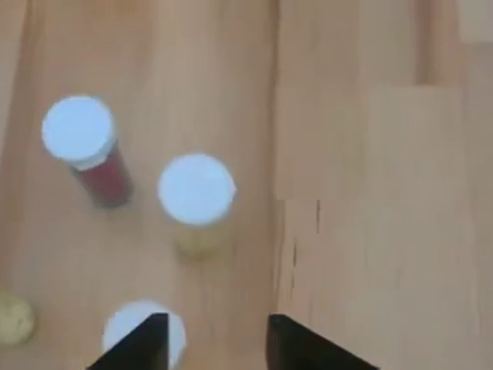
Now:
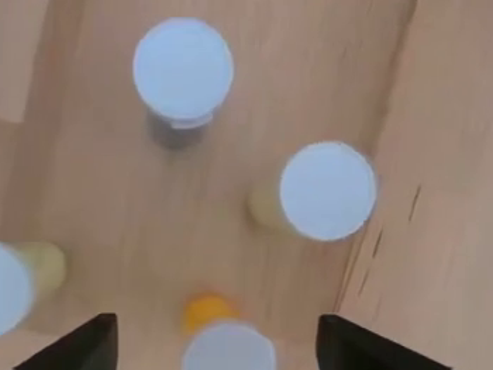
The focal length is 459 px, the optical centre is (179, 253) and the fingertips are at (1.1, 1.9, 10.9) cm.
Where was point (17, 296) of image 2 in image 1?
out of view
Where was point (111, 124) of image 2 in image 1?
[59, 201]
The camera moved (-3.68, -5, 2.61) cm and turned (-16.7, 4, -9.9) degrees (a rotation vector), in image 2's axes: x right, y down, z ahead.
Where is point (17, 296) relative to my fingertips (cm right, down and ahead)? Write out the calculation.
Match in image 1: out of view, so can't triangulate
Depth ≈ 12.2 cm
Right of the camera = (x - centre x) × depth / focal length = (17 - 179) × 12.2 / 459 = -4.3 cm
Down from the camera = (y - centre y) × depth / focal length = (296 - 253) × 12.2 / 459 = 1.1 cm
Offset = (right, down, depth) - fingertips = (-4.3, 1.1, 12.2) - (1.1, 1.9, 10.9) = (-5.4, -0.8, 1.3) cm
Between the fingers? no
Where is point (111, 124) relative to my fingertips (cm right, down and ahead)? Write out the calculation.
Match in image 1: (59, 201)
Lens distortion: small
With the camera's turn undone = (59, 201) rotated by (16.7, -4, 9.9) degrees = (36, 28)
Disparity in y = 28 - 124 = -96 px
Pixels from centre = 28 - 253 = -225 px
Depth = (focal length × move down - pixels from centre × move ahead) / disparity = (459 × (-5) - (-225) × 2.61) / (-96) = (-2295 - (-587.25)) / (-96) = -1707.75 / (-96) = 17.8 cm
Right of the camera = (x - centre x) × depth / focal length = (111 - 179) × 17.8 / 459 = -2.6 cm
Down from the camera = (y - centre y) × depth / focal length = (124 - 253) × 17.8 / 459 = -5.0 cm
Offset = (right, down, depth) - fingertips = (-2.6, -5.0, 17.8) - (1.1, 1.9, 10.9) = (-3.7, -6.9, 6.9) cm
Between the fingers? no
